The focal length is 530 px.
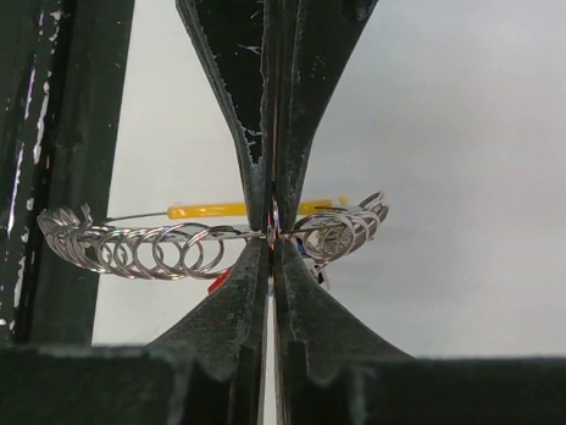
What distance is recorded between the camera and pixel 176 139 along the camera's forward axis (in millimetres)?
320

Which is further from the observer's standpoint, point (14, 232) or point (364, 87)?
point (364, 87)

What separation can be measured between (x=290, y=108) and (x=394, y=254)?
253mm

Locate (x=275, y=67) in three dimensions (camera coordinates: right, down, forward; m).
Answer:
(-0.002, -0.033, 0.119)

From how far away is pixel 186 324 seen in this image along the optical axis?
9.0cm

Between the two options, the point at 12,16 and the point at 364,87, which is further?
the point at 364,87

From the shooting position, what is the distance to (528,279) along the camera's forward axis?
0.394m

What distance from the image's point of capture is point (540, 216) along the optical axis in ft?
1.320

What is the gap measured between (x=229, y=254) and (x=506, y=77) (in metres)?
0.320

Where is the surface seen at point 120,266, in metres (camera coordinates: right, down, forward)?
(-0.055, 0.018, 0.177)

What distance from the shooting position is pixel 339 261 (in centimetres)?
34.8

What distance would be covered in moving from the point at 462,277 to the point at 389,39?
178mm

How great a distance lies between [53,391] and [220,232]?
134mm

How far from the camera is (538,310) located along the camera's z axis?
0.395 m

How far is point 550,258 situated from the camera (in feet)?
1.319

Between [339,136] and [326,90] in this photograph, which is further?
[339,136]

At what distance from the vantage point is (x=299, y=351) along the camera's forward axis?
0.251 ft
